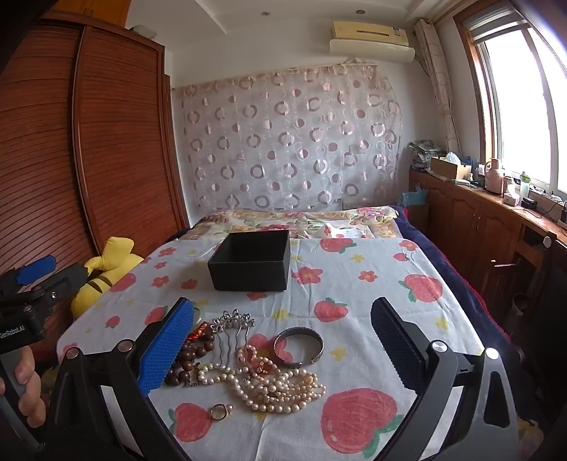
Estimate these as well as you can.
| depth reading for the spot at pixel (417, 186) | 1.790 m. |
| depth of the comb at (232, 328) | 0.284 m. |
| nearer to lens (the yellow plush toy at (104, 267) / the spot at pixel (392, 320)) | The spot at pixel (392, 320). |
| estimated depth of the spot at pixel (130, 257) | 0.699 m. |
